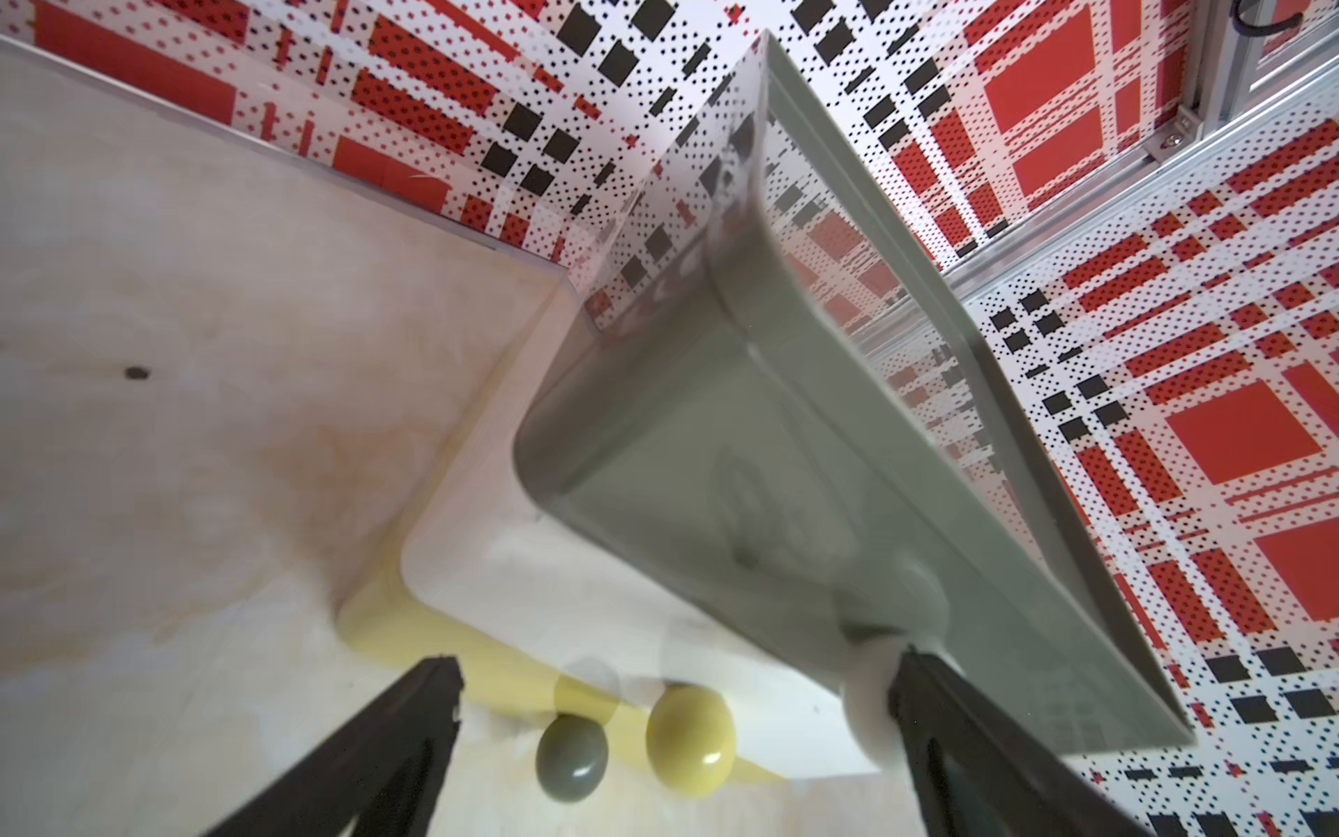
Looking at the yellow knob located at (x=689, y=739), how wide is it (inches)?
1.1 inches
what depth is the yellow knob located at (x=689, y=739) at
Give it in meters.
0.142 meters
